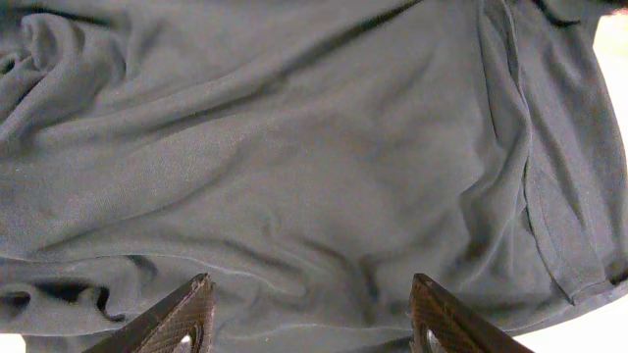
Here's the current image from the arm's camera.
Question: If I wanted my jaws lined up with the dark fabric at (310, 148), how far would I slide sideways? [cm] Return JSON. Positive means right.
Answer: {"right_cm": -0.3}

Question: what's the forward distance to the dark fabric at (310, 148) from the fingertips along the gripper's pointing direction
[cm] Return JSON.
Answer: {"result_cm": 16.8}

